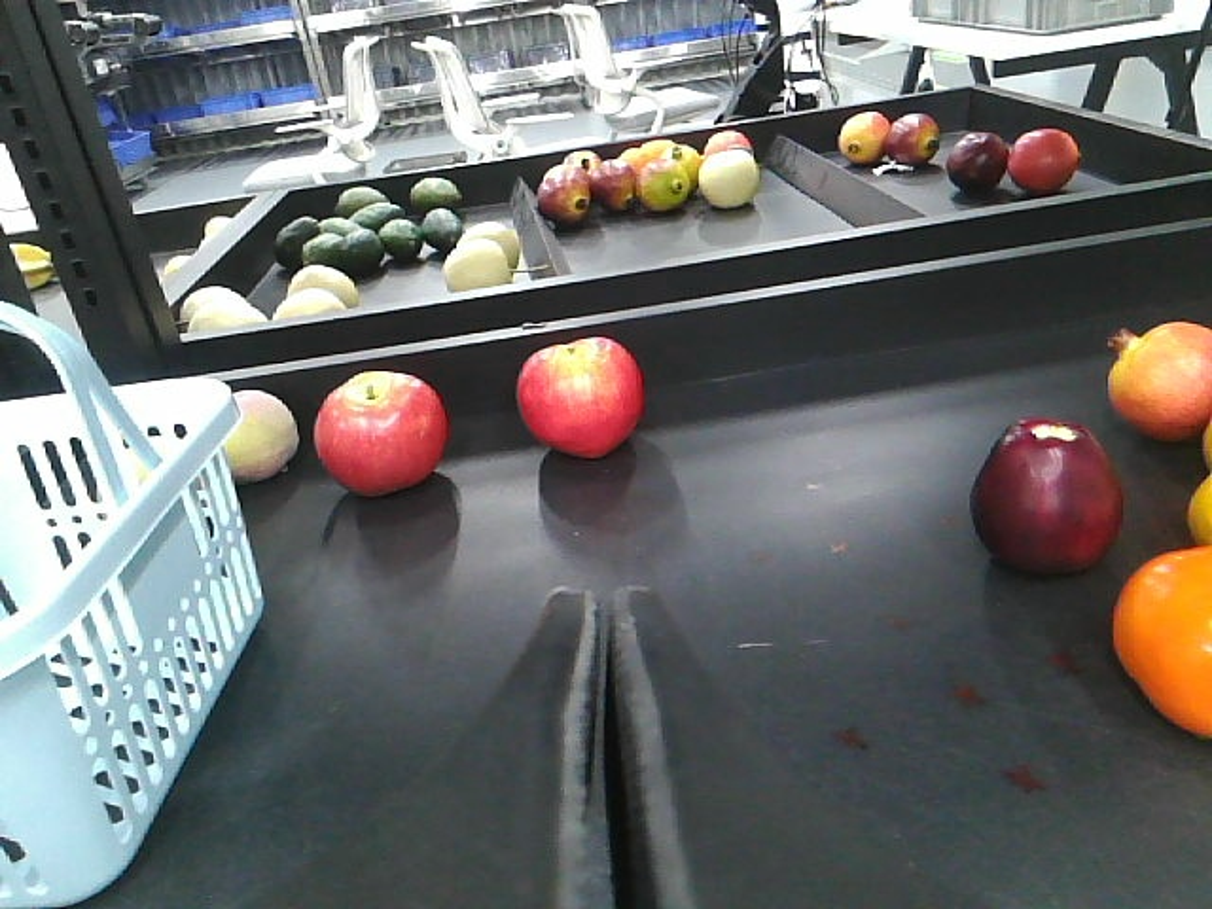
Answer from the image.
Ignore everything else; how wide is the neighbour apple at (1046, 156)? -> 7.9 cm
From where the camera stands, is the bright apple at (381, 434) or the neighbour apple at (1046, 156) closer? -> the bright apple
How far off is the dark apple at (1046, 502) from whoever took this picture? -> 50.4 cm
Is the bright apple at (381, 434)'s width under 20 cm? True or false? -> true
